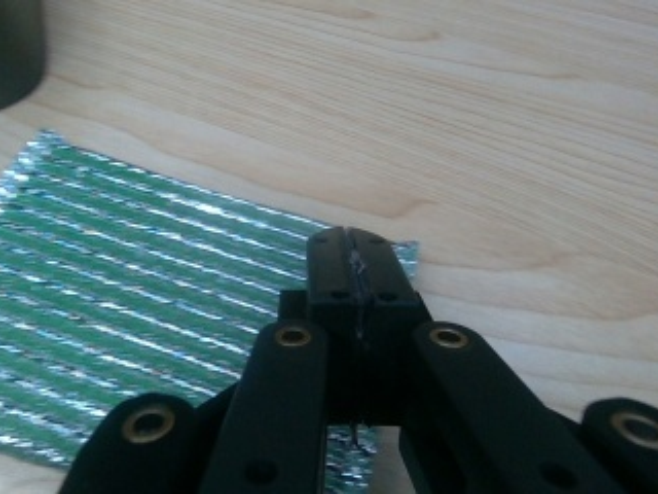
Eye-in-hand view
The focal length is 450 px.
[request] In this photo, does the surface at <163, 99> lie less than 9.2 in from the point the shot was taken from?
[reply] Yes.
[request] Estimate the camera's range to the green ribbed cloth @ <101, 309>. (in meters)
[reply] 0.126 m.
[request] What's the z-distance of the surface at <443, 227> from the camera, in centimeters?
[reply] 15.9 cm.
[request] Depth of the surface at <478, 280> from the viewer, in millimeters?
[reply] 151 mm.
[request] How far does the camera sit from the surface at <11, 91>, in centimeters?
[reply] 15.8 cm.
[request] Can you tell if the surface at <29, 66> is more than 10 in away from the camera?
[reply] No.
